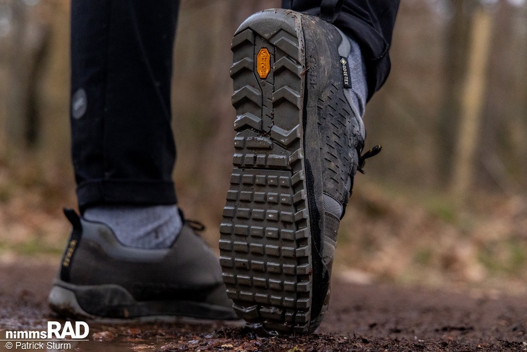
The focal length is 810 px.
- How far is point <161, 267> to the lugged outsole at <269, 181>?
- 195 millimetres.
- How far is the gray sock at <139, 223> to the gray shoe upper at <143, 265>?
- 43 millimetres.
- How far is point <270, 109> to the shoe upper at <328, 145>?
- 59 millimetres.
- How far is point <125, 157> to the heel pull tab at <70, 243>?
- 106 millimetres.
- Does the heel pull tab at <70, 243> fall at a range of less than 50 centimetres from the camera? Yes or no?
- No.
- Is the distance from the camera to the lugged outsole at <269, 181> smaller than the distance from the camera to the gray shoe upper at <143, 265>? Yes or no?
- Yes.
